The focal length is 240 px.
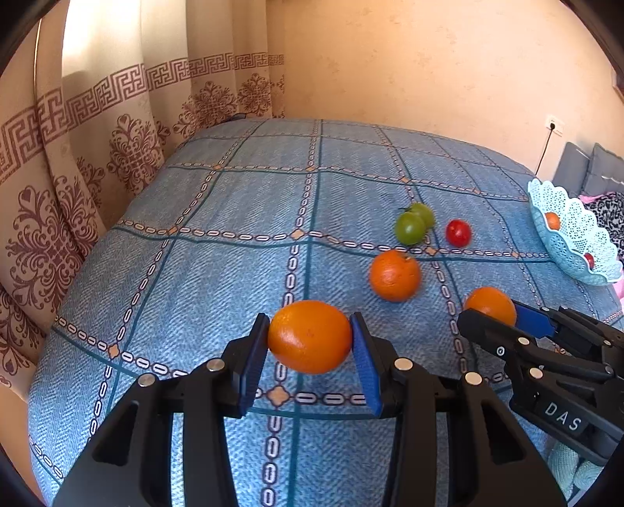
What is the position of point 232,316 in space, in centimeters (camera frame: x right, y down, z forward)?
(-5.3, 4.1, 15.7)

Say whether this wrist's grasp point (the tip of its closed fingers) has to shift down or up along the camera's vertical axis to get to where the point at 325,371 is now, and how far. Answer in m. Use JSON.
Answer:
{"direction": "down", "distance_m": 0.021}

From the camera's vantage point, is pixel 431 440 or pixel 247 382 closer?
pixel 431 440

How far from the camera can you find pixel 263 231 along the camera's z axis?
0.217 m

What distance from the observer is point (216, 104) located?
0.492 m

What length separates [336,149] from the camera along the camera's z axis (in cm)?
33.9

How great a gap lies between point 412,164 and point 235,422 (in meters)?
0.379

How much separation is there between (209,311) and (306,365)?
90mm

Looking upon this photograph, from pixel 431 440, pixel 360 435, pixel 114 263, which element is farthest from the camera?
pixel 114 263

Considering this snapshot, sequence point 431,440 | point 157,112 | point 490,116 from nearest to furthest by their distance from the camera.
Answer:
1. point 431,440
2. point 157,112
3. point 490,116

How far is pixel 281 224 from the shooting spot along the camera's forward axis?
0.725 feet

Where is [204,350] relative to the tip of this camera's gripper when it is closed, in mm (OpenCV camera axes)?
(-68, 26, 8)

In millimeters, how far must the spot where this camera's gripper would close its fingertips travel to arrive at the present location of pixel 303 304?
19

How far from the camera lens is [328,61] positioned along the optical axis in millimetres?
796

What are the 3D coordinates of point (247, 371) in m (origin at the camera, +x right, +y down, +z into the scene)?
(-0.022, 0.041, 0.077)

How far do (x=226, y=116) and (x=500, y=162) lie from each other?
69.5 cm

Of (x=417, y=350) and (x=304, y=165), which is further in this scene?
(x=304, y=165)

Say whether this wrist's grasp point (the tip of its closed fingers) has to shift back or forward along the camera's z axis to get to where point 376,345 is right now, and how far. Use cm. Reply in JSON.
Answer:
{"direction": "back", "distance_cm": 3.8}

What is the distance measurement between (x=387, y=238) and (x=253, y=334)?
0.162 meters

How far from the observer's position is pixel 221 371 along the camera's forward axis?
0.073 metres

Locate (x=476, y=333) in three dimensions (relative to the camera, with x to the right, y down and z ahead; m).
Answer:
(0.099, 0.045, 0.111)

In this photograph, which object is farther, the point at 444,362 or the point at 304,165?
the point at 304,165

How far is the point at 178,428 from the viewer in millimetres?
99

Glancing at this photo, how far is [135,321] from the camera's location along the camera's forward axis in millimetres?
144

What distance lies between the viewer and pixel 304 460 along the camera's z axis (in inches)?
3.75

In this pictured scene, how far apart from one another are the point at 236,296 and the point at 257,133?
34.5 centimetres

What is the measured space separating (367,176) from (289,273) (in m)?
0.187
